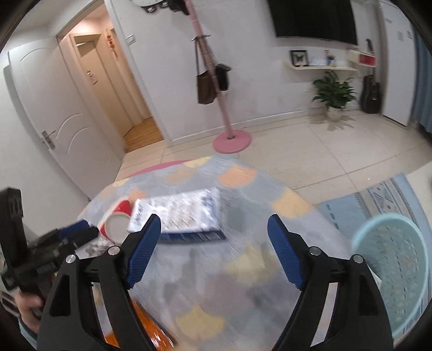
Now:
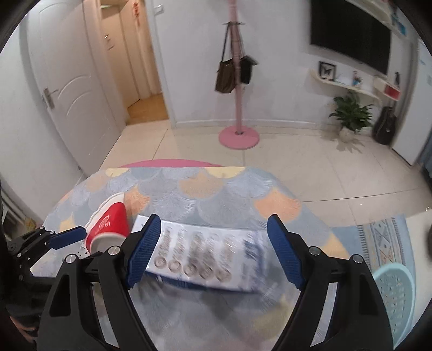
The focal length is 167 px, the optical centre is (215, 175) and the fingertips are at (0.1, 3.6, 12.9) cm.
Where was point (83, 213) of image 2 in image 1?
[98, 216]
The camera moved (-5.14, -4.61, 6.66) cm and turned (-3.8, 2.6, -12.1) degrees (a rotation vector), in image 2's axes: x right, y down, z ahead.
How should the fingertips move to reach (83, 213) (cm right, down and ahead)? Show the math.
Match in image 1: (98, 216)
Lens distortion: too large to triangulate
Depth by eye ≈ 20.3 cm
Right of the camera ≈ -21.8 cm
Down from the camera ≈ 6.3 cm
Offset = (right, down, depth) - fingertips = (-21.8, 6.3, 20.3) - (0.1, 3.6, 12.9) = (-21.9, 2.7, 7.4) cm
Is that point where the fingertips would close? no
